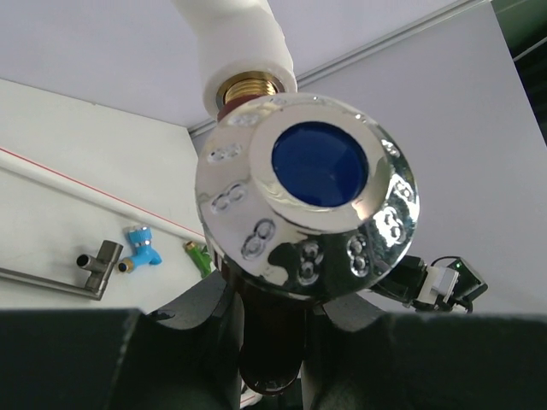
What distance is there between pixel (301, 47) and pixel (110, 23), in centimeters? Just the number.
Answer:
44.0
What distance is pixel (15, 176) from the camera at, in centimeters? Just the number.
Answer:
44.7
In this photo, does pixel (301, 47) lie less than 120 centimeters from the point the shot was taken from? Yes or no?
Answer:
yes
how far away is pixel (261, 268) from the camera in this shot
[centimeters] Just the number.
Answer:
6.9
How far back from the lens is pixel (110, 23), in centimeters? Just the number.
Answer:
46.6
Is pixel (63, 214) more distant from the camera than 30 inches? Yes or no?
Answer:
no
